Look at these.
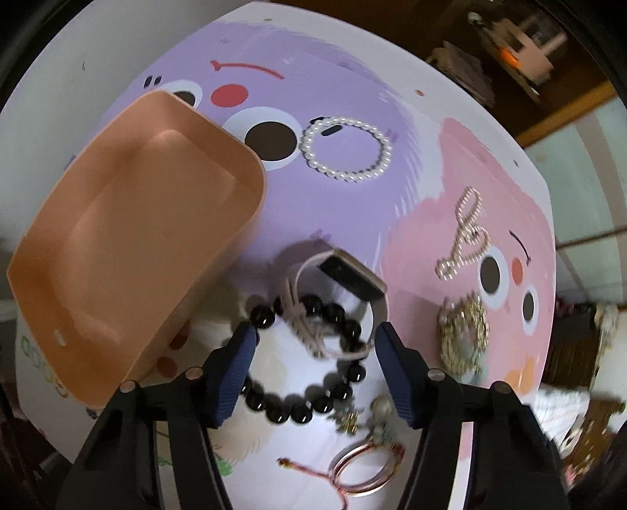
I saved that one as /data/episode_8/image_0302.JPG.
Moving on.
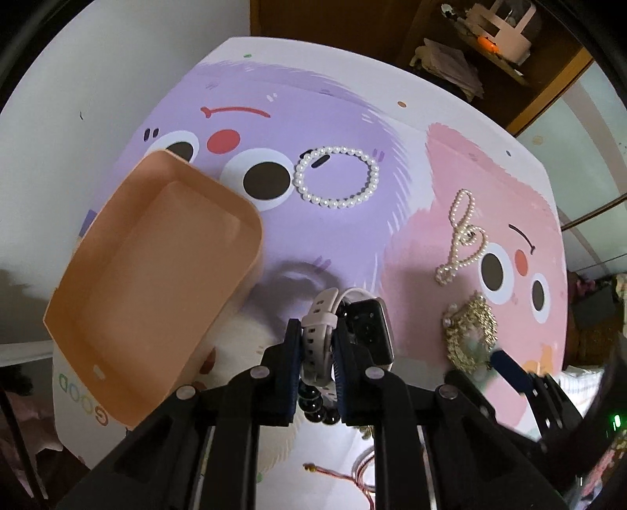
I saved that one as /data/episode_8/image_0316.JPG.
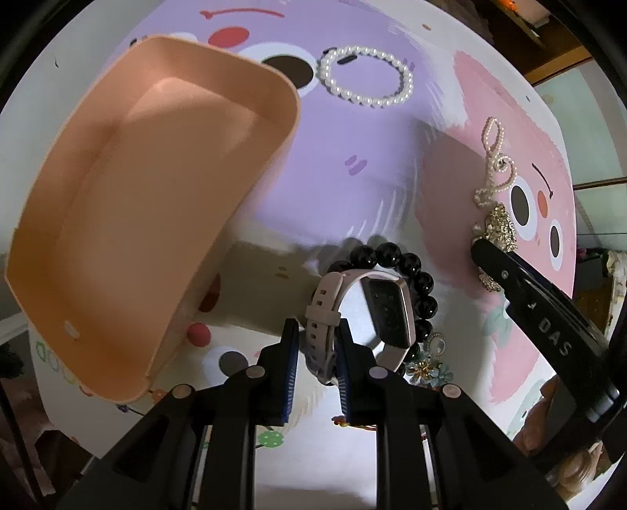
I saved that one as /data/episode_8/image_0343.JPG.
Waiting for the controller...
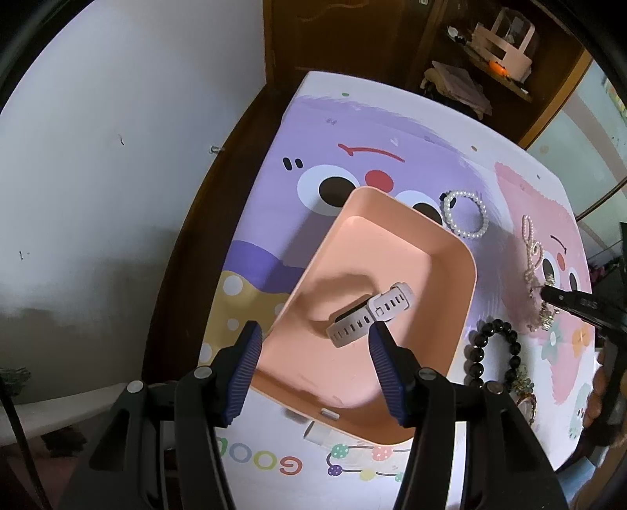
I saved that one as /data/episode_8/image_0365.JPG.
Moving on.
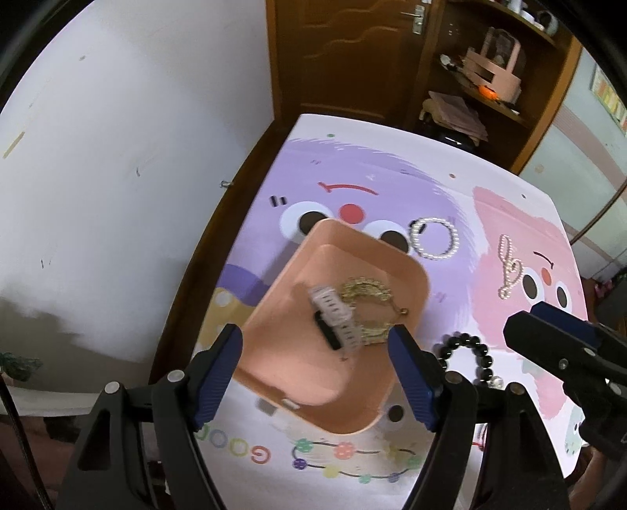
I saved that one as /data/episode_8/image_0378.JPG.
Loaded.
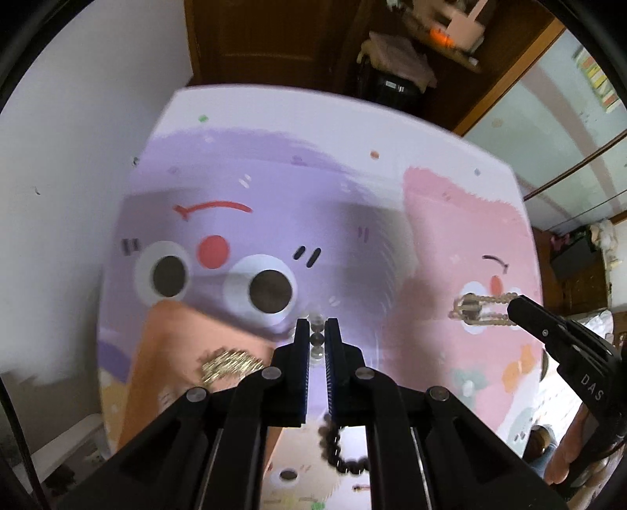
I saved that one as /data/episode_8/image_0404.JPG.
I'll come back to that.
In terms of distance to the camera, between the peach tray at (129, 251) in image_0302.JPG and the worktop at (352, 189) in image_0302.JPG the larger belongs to the worktop.
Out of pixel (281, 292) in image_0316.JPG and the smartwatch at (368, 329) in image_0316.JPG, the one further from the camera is pixel (281, 292) in image_0316.JPG.
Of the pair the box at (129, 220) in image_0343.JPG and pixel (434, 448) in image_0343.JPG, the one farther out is the box at (129, 220) in image_0343.JPG.
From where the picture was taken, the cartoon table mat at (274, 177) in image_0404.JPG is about 24.3 cm away.
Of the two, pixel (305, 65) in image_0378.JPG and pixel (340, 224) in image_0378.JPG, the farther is pixel (305, 65) in image_0378.JPG.
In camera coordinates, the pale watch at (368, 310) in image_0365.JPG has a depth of 14.3 cm.
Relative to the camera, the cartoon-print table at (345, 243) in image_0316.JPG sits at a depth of 19.1 cm.
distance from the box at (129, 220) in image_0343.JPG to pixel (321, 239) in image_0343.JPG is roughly 11.6 cm
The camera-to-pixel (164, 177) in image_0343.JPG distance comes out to 11.4 cm.
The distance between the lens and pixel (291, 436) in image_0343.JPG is 13.6 cm.
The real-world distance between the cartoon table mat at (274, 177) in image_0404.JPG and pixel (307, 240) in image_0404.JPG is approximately 7.9 cm.
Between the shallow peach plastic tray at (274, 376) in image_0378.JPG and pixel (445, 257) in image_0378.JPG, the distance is 24.4 cm.
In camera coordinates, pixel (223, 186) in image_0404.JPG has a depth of 23.1 cm.
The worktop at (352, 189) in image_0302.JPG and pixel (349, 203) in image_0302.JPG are 1.3 cm apart.
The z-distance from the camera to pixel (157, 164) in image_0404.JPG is 22.2 cm.
